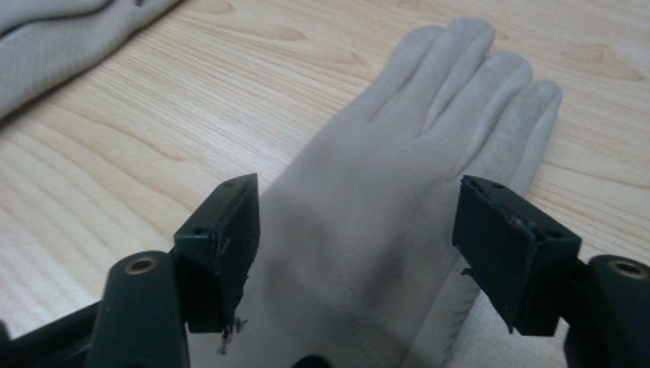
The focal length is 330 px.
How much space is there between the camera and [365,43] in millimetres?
180

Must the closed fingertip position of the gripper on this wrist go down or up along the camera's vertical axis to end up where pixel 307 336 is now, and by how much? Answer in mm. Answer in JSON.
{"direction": "down", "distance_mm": 42}

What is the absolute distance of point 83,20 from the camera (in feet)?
0.56

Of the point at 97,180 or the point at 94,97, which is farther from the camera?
the point at 94,97

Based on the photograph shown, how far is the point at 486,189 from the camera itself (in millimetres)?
84

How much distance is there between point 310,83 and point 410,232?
90 millimetres

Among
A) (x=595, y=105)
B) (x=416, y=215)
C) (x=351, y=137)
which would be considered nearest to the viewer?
(x=416, y=215)

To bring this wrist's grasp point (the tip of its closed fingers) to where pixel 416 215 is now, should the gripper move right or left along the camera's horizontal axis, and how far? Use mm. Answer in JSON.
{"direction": "right", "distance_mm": 23}

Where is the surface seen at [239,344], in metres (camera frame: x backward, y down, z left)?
(-0.094, 0.046, 0.024)

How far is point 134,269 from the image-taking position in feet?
0.20

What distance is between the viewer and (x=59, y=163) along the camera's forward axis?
0.14 m

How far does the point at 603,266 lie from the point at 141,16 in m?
0.22

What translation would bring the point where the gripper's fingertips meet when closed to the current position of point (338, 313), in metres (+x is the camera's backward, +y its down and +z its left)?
(0.001, 0.037, 0.004)

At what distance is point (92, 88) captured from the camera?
0.17 metres

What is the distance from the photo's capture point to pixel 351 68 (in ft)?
0.56

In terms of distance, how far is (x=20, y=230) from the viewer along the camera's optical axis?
0.13 metres

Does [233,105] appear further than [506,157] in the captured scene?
Yes

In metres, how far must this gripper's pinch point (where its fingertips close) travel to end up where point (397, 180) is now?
0.03

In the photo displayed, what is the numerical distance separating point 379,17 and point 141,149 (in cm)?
14.5

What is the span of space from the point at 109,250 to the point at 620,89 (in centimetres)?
24.2

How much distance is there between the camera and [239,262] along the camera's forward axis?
8.0 cm

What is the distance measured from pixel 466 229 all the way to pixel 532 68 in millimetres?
130

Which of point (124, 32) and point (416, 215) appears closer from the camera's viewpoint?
point (416, 215)

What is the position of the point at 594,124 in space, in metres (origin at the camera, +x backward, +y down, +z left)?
(-0.154, -0.027, -0.125)

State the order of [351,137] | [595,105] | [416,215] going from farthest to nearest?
[595,105] > [351,137] > [416,215]

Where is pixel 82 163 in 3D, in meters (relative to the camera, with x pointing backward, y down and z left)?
(-0.144, -0.009, 0.106)
